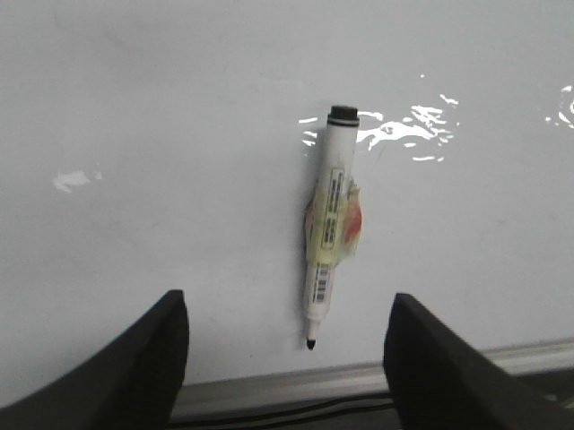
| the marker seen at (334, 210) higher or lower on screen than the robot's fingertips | higher |
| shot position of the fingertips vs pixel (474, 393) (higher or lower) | higher |
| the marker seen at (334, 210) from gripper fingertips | 4.2 in |
